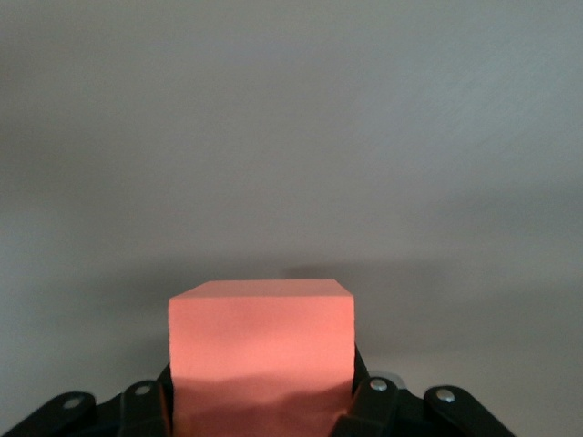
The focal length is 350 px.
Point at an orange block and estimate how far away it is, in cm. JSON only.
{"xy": [261, 350], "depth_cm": 11.4}
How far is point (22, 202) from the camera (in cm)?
23.7
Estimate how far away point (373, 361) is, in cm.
21.6
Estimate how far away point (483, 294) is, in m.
0.203
